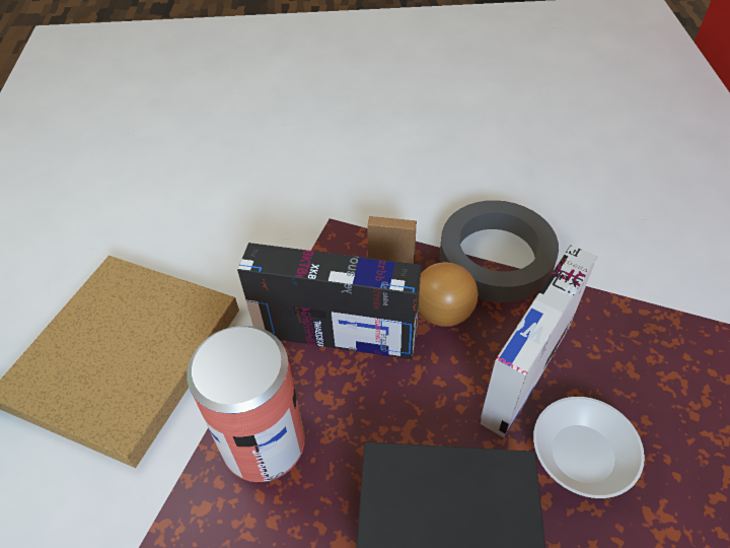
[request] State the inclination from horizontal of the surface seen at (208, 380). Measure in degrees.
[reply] 0°
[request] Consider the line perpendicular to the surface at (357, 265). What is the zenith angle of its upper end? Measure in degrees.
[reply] 0°
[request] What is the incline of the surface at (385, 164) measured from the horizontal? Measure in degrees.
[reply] 0°
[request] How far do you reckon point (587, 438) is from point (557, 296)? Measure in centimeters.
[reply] 12.1 centimeters
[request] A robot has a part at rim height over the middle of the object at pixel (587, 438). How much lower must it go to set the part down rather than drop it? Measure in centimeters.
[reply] 1.6 centimeters
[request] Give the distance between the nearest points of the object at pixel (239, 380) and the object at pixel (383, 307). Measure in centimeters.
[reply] 6.4 centimeters
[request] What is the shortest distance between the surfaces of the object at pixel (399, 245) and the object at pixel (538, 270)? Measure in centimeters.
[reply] 2.5 centimeters
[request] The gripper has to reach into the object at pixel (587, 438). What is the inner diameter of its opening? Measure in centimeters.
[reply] 7.7 centimeters
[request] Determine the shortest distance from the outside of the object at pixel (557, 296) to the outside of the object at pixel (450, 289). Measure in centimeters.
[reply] 5.2 centimeters
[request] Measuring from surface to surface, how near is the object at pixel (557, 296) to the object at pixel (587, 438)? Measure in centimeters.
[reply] 1.6 centimeters
